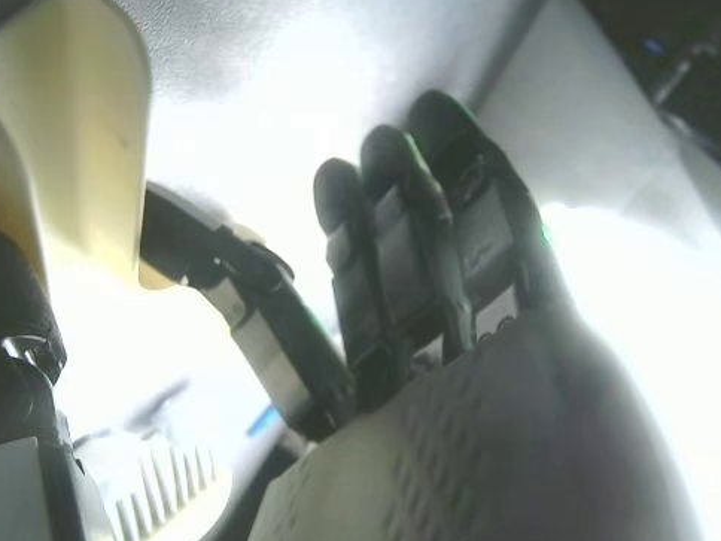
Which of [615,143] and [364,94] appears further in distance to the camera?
[615,143]

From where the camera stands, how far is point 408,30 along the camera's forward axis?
0.740 ft

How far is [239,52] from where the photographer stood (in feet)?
0.511

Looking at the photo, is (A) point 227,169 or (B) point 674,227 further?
(B) point 674,227

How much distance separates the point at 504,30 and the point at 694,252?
19.2 centimetres

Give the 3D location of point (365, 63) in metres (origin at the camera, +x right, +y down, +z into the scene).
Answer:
(0.002, -0.086, 0.214)

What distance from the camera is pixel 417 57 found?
24.7 cm

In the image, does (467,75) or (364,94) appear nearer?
(364,94)

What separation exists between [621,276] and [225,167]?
0.307 m

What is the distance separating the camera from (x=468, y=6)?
0.252 meters

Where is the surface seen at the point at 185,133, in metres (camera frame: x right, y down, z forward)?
(-0.055, -0.043, 0.161)

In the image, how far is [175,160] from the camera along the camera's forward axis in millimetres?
166

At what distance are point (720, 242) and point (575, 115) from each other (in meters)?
0.126

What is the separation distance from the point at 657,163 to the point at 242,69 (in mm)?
269

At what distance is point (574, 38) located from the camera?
330 millimetres

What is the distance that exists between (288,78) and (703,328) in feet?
1.142

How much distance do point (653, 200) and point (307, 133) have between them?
239 millimetres

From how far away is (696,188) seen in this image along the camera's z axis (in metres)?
0.310

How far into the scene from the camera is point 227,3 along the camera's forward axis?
0.461 feet

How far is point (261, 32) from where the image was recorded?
0.158 m

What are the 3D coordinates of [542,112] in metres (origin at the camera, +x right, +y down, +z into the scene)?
(0.126, -0.108, 0.348)
